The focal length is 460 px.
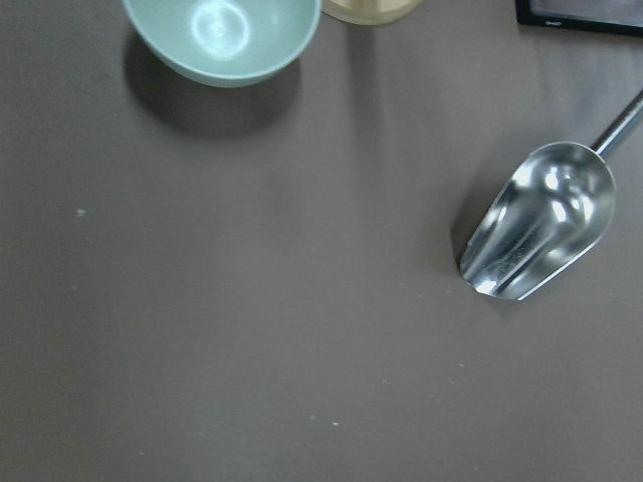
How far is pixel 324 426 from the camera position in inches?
14.04

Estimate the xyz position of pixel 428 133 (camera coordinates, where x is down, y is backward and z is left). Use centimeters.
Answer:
(-9.3, -40.6, -9.2)

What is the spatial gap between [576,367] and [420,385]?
0.513ft

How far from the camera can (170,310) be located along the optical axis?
13.21 inches

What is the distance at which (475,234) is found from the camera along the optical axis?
1.256 feet

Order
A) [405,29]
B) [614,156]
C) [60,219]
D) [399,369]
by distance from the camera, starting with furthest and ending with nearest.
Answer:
[614,156]
[405,29]
[399,369]
[60,219]

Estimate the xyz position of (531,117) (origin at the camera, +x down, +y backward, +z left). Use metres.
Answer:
(-0.115, -0.437, -0.197)

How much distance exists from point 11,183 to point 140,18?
0.14 m

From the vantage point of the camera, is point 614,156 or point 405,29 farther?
point 614,156

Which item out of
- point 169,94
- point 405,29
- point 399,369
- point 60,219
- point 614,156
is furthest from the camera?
point 614,156

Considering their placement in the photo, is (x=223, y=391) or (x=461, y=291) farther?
(x=461, y=291)

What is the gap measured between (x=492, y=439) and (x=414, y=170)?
0.782 feet

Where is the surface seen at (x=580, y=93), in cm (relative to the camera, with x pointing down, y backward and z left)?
(-14.3, -45.6, -25.3)

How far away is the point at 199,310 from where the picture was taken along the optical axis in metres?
0.34

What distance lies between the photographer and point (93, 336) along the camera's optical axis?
12.61 inches

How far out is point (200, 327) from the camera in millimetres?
340

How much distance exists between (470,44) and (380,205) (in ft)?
0.59

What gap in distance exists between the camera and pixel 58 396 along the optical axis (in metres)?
0.31

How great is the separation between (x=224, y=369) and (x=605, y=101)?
17.38 inches

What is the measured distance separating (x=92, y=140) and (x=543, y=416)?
43.1 centimetres

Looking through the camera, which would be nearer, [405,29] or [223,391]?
[223,391]

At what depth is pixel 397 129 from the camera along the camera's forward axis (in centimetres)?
39.9

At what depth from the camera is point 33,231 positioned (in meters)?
0.32
